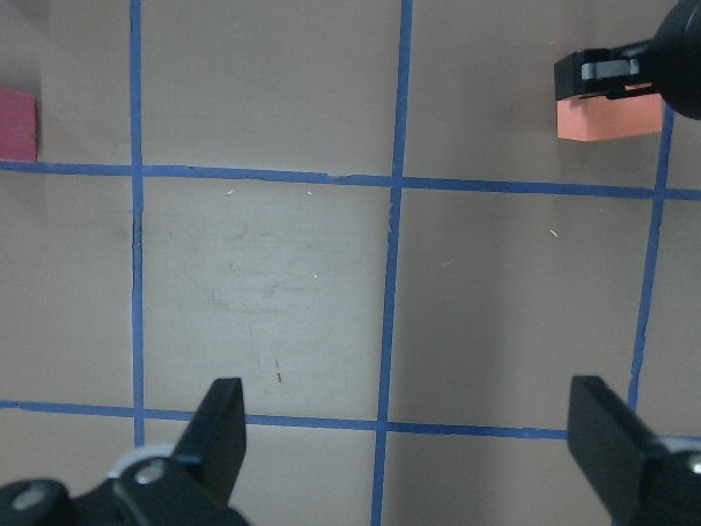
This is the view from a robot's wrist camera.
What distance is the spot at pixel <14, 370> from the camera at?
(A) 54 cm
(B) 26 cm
A
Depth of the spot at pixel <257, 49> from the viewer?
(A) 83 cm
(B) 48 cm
B
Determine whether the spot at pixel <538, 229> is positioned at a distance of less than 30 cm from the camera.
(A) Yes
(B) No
B
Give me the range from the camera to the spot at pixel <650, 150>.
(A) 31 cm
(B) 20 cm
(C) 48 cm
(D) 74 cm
C
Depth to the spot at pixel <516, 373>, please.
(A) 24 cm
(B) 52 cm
B
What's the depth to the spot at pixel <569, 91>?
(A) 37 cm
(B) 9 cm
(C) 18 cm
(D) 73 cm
A
